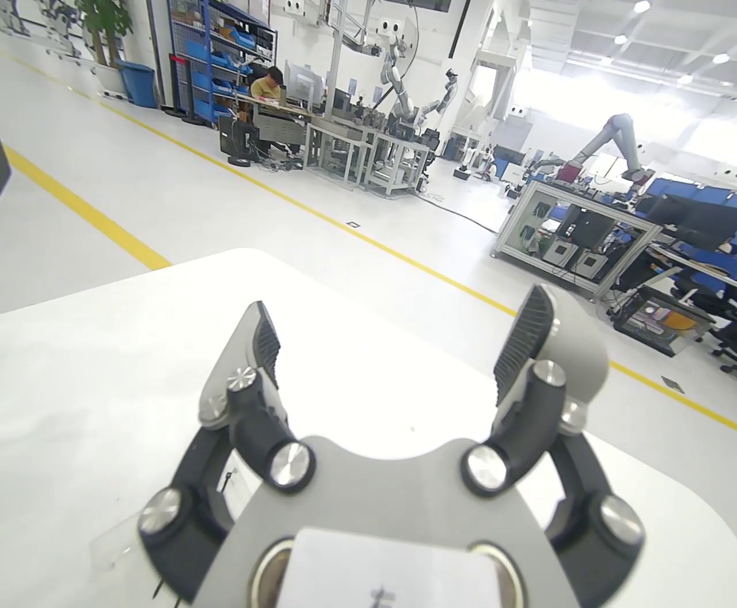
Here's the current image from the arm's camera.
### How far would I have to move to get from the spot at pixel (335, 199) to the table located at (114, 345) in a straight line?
About 316.8 centimeters, straight-line.

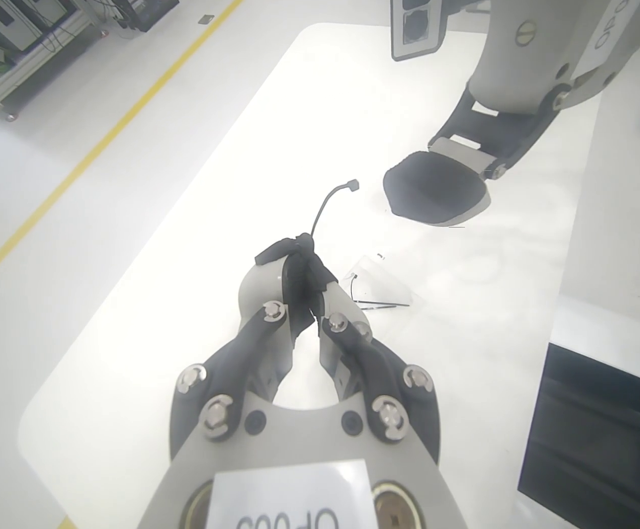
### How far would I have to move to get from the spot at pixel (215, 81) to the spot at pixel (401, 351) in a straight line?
About 217.4 centimeters, straight-line.

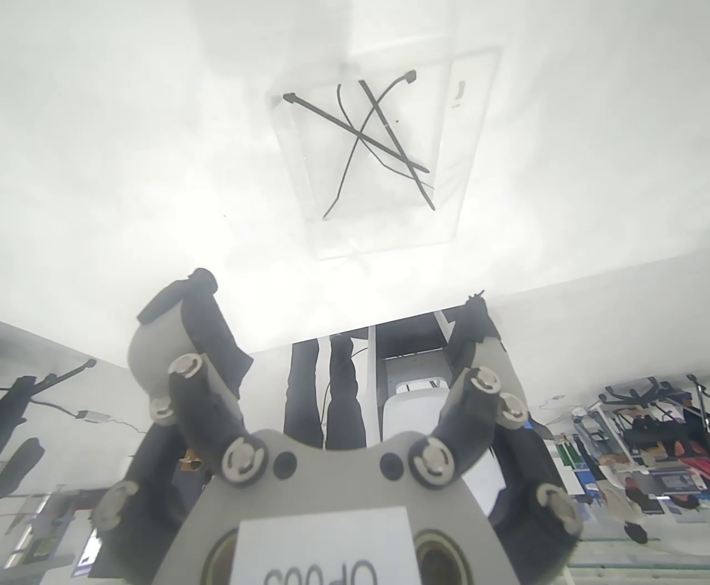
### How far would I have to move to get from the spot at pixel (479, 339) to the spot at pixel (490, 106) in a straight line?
About 13.6 centimeters, straight-line.

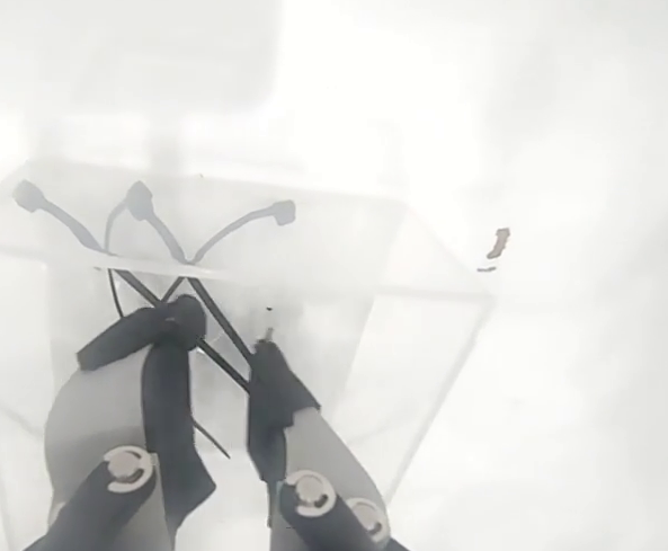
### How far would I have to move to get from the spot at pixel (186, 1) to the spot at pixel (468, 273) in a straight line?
About 9.1 centimeters, straight-line.

